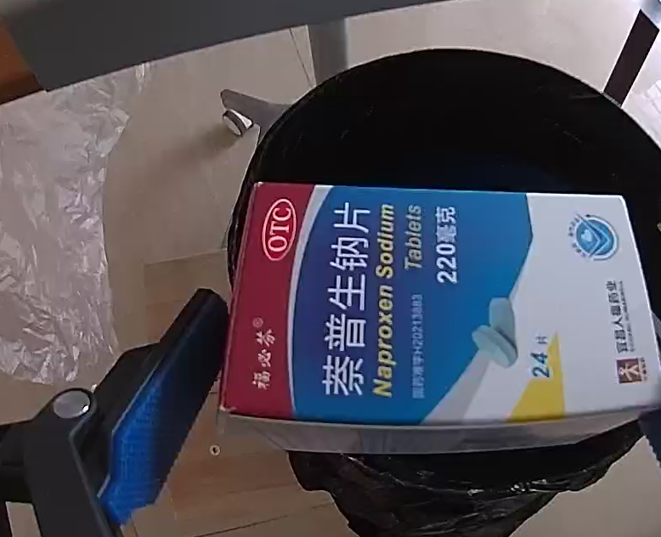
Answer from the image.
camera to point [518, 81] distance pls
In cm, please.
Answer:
Approximately 25.8 centimeters.
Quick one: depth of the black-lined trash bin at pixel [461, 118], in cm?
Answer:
Maybe 28.4 centimeters.
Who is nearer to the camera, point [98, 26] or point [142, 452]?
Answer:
Going with point [142, 452].
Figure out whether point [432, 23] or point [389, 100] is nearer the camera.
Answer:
Point [389, 100] is closer.
